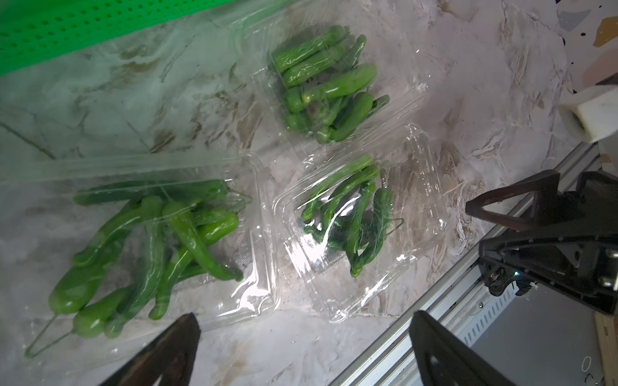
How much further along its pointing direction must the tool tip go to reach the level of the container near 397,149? 23.2 centimeters.
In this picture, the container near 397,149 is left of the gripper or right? Right.
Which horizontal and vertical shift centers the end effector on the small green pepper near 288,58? Left by 1.7 centimeters, up by 10.8 centimeters.
